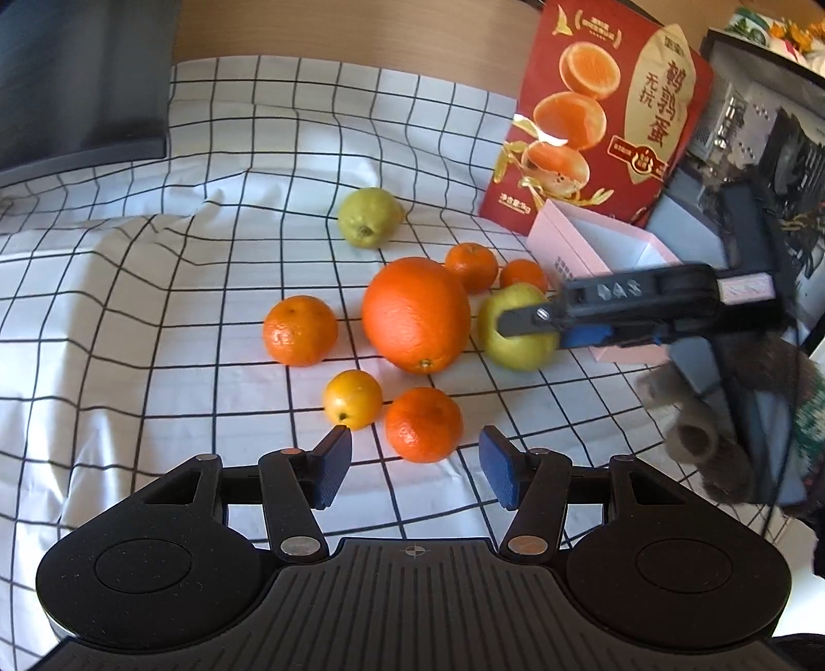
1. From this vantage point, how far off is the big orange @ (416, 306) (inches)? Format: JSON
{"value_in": 9}
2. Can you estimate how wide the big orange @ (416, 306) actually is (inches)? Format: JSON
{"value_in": 3}
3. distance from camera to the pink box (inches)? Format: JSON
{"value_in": 14}
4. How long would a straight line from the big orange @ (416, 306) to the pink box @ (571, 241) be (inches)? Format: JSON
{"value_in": 9}
